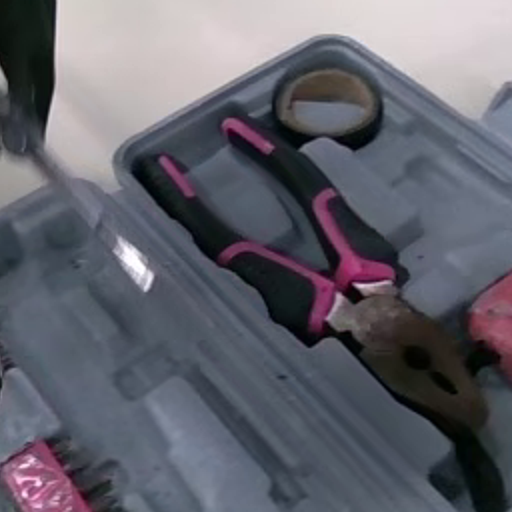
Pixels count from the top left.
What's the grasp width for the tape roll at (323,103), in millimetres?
Best guess: 44 millimetres.
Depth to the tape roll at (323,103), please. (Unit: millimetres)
It's about 328 millimetres away.
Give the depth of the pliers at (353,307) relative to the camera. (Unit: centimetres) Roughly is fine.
Depth: 26 centimetres.
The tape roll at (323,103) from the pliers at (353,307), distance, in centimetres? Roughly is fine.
Around 11 centimetres, point to point.
